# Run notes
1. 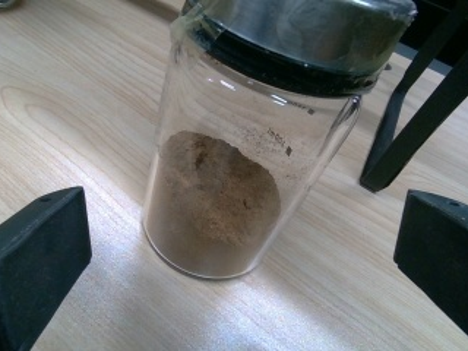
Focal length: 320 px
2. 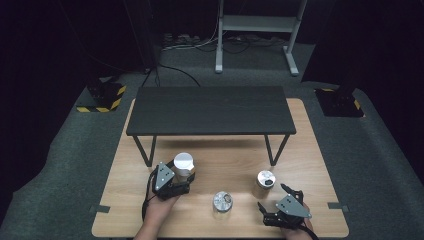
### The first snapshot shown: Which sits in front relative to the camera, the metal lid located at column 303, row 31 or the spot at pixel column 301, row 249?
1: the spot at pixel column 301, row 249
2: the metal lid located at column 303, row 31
2

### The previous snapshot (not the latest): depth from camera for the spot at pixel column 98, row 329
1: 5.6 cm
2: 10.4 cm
2

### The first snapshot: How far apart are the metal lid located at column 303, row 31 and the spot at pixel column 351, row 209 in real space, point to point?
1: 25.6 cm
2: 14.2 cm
2

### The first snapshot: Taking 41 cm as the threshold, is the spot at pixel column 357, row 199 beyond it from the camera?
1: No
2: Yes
1

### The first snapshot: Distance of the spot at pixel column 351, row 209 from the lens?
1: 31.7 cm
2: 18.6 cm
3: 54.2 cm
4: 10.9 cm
2

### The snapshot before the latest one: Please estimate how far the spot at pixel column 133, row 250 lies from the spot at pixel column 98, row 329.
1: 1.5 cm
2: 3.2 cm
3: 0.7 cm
2

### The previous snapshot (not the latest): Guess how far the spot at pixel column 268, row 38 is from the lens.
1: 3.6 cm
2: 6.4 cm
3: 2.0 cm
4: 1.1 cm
2

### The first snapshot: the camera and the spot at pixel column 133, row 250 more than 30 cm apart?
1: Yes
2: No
2

